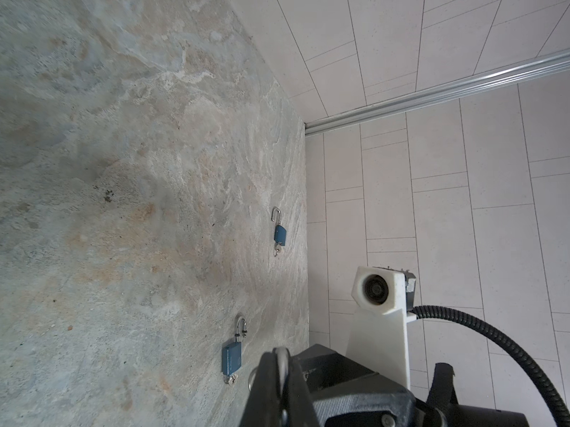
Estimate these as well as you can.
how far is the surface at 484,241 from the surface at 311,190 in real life about 493 millimeters
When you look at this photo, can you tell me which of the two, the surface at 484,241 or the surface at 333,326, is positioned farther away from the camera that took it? the surface at 333,326
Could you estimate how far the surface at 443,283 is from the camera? about 658 millimeters
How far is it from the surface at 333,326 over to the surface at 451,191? about 497 millimeters
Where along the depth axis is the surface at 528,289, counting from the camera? about 591 millimeters
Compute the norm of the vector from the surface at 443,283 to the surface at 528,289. about 164 millimeters
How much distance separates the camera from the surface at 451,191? about 689 millimeters
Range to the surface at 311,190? about 859 millimeters
